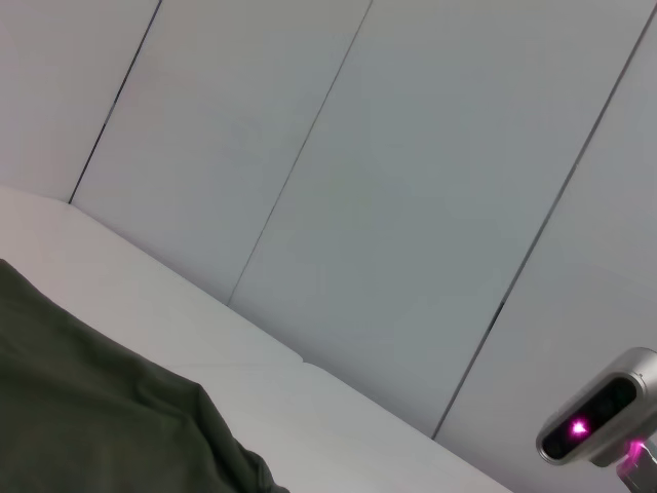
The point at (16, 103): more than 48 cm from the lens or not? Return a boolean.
true
